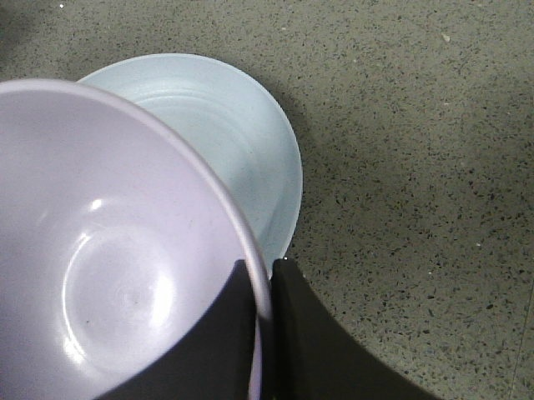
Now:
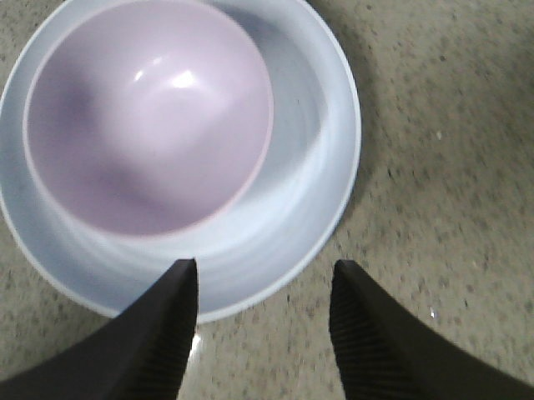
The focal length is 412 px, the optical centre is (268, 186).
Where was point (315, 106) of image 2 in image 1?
[263, 152]
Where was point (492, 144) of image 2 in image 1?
[419, 164]
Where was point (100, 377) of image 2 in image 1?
on the gripper
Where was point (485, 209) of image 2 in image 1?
[424, 218]
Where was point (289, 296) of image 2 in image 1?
hidden
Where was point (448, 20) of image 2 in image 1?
[363, 77]
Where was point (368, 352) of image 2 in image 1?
on the gripper
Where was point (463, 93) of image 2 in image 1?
[386, 128]
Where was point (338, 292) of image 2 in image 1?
on the gripper
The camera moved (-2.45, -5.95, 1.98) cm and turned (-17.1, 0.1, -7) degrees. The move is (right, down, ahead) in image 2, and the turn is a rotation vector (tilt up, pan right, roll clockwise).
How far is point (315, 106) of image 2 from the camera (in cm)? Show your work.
Match in image 1: (263, 152)
Lens distortion: small
Without the rotation = (263, 152) rotated by (17.1, -0.1, 7) degrees = (274, 21)
Shift in y = 21 - 106 = -85 px
Pixels from centre = 21 - 186 = -165 px
Depth = (focal length * move down - pixels from centre * move ahead) / shift = (412 * (-5.95) - (-165) * 1.98) / (-85) = (-2451.4 - (-326.7)) / (-85) = -2124.7 / (-85) = 25.0 cm
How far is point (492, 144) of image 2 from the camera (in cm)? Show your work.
Match in image 1: (419, 164)
Lens distortion: small
Without the rotation = (419, 164) rotated by (17.1, -0.1, 7) degrees = (436, 55)
Shift in y = 55 - 144 = -89 px
Pixels from centre = 55 - 186 = -131 px
Depth = (focal length * move down - pixels from centre * move ahead) / shift = (412 * (-5.95) - (-131) * 1.98) / (-89) = (-2451.4 - (-259.38)) / (-89) = -2192.02 / (-89) = 24.6 cm
